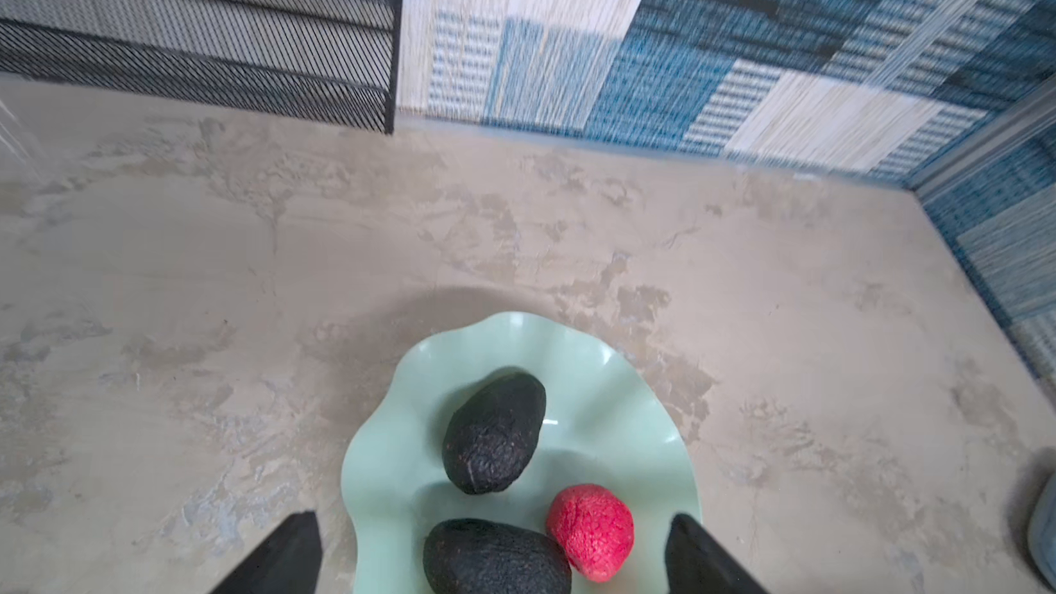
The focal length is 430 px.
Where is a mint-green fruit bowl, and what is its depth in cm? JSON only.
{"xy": [609, 439], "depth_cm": 32.8}
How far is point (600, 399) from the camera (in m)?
0.33
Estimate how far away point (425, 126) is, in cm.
47.8
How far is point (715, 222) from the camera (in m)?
0.51
